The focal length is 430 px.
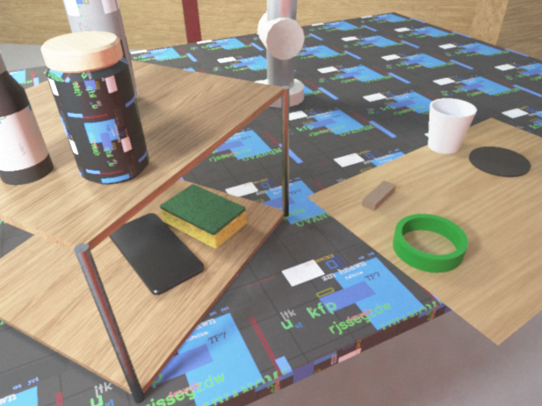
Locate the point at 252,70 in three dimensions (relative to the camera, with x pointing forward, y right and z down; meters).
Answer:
(1.167, -0.050, -0.358)

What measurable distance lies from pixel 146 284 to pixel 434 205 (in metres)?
0.44

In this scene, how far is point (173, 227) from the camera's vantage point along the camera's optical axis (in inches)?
24.63

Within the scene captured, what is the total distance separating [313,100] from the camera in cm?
99.9

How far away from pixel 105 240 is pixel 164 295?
14.6 centimetres

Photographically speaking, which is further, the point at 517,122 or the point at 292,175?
the point at 517,122

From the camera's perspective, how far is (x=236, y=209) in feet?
2.00

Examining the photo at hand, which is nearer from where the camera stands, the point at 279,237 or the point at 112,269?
the point at 112,269

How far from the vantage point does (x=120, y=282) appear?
0.54 metres

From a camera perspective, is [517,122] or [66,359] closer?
[66,359]

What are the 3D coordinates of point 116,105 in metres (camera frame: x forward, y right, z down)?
(0.330, -0.118, -0.075)

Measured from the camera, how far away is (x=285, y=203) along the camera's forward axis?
63.8 cm

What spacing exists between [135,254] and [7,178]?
0.23 metres

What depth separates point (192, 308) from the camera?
1.658 ft

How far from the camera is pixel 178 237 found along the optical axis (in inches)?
23.95

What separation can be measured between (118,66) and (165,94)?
205 millimetres

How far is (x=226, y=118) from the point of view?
46.8 cm
